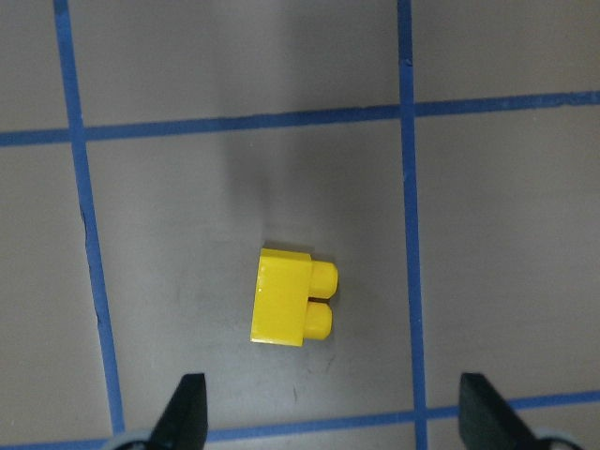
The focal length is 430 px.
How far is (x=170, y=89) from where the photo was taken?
0.996 feet

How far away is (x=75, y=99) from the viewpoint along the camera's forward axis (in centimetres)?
30.1

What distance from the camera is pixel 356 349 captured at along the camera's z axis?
0.339 m

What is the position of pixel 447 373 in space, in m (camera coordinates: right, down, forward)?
(0.115, 0.117, 0.345)

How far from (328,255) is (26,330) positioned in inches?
9.20

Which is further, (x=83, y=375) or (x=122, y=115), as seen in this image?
(x=83, y=375)

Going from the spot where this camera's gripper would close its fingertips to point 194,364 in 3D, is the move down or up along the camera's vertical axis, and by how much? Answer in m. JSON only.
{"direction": "down", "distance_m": 0.048}

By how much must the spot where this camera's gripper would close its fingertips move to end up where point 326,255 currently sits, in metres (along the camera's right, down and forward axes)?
(0.006, -0.036, 0.167)

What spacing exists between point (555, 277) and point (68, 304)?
1.219ft

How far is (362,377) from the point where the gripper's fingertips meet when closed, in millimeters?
196

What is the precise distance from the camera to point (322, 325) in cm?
30.6

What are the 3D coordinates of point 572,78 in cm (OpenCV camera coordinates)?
(19.6, -10.8, 31.5)

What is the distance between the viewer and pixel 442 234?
32.8 cm

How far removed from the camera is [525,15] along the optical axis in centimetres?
30.7

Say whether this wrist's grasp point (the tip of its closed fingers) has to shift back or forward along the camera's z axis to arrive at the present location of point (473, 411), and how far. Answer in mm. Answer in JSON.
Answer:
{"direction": "back", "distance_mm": 27}

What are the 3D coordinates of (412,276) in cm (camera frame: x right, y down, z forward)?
(8.4, 3.8, 33.2)

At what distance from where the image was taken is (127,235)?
1.044 ft

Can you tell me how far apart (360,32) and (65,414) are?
0.362 metres

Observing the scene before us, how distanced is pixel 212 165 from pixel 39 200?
126 millimetres

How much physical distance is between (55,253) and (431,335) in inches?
11.41

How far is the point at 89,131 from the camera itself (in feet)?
1.001

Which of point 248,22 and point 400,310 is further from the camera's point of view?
point 400,310

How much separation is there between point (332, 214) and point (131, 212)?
146mm

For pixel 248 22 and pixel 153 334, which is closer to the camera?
pixel 248 22

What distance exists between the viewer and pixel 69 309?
32.5 centimetres
